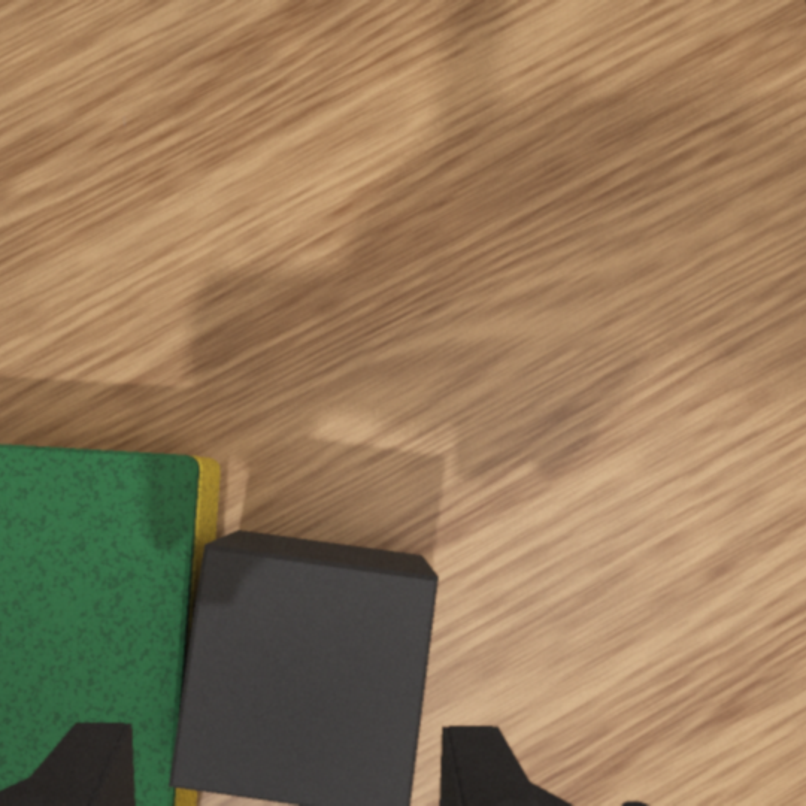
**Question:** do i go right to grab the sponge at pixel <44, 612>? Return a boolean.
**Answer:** False

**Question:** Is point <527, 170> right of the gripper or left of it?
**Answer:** Right.

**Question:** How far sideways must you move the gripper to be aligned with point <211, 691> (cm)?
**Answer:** 2.1 cm to the left.

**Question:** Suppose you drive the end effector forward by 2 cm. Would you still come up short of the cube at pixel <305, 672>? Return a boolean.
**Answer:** True

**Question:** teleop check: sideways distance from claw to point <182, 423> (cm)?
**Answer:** 3.9 cm to the left.

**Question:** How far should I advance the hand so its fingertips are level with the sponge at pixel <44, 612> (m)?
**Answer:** Approximately 0.076 m.

